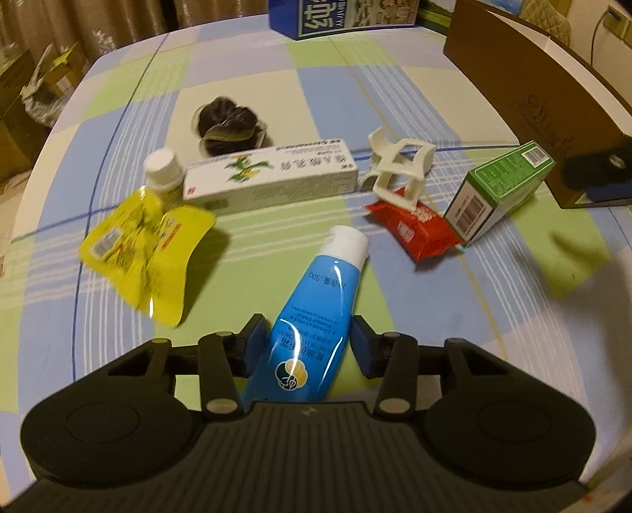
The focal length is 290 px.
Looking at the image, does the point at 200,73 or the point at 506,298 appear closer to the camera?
the point at 506,298

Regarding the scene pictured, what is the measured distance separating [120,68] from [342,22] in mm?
379

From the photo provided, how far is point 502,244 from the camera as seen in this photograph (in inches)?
8.02

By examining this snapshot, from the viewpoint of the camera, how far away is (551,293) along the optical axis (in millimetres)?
181

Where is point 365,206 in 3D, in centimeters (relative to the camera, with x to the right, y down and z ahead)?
(3.9, -3.1, 20.2)

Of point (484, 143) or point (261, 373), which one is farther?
point (484, 143)

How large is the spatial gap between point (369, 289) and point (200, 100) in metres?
0.270

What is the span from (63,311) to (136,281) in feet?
0.267

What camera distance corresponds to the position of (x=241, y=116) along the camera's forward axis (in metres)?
0.218

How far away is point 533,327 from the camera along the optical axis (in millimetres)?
168

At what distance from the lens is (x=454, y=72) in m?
0.349

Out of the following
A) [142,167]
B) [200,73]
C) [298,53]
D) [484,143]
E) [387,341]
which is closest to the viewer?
[387,341]

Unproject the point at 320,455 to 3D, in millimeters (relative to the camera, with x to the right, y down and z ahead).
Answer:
(2, 39, 46)

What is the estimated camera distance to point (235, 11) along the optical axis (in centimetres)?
100.3

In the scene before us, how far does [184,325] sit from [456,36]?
1.704 ft

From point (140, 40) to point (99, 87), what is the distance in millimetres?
1086

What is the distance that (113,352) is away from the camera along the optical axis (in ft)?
0.511

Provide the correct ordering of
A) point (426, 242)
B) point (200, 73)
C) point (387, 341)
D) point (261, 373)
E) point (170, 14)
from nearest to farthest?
1. point (387, 341)
2. point (261, 373)
3. point (426, 242)
4. point (200, 73)
5. point (170, 14)

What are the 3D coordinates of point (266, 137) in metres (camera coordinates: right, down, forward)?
(-0.039, -0.103, 0.252)

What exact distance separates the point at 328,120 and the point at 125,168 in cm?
20.3

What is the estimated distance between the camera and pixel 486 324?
0.560ft

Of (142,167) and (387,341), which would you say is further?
(142,167)

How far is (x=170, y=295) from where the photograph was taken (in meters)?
0.167
